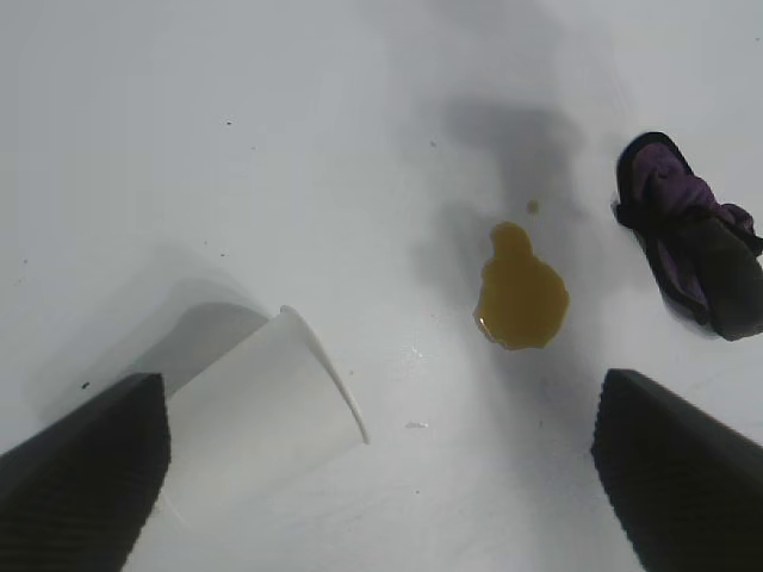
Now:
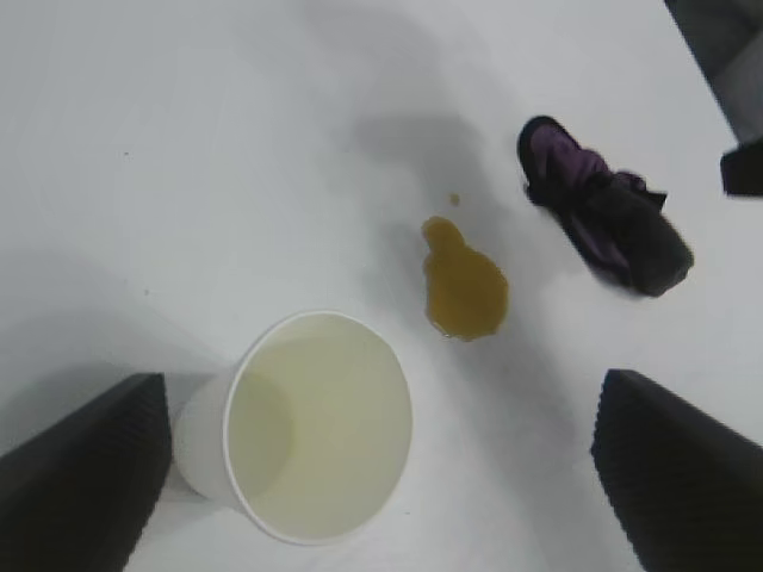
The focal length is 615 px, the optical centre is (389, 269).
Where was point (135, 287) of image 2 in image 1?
[212, 251]
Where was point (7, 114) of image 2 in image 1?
[133, 83]
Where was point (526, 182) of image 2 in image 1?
[617, 200]
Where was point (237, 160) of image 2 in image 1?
[326, 145]
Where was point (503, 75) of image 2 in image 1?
[625, 81]
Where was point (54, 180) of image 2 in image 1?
[162, 147]
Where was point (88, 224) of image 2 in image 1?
[184, 190]
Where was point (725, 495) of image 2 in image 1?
on the gripper
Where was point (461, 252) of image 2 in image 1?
[527, 261]
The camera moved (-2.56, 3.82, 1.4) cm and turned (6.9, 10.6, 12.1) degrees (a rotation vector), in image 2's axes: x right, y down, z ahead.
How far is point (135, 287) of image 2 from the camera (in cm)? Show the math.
Match in image 1: (212, 251)
Lens distortion: small
With the camera's turn undone = (212, 251) rotated by (-6.9, -10.6, -12.1) degrees = (87, 380)
Parallax in y = 380 − 287 = 93 px
Pixels from centre = 380 − 269 = 111 px
Depth = (focal length × move down − pixels from centre × move ahead) / parallax = (615 × 3.82 − 111 × 1.4) / 93 = (2349.3 − 155.4) / 93 = 2193.9 / 93 = 23.6 cm
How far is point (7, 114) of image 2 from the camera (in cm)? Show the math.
Match in image 1: (133, 83)
Lens distortion: small
With the camera's turn undone = (133, 83) rotated by (-6.9, -10.6, -12.1) degrees = (-34, 220)
Parallax in y = 220 − 114 = 106 px
Pixels from centre = 220 − 269 = -49 px
Depth = (focal length × move down − pixels from centre × move ahead) / parallax = (615 × 3.82 − (-49) × 1.4) / 106 = (2349.3 − (-68.6)) / 106 = 2417.9 / 106 = 22.8 cm
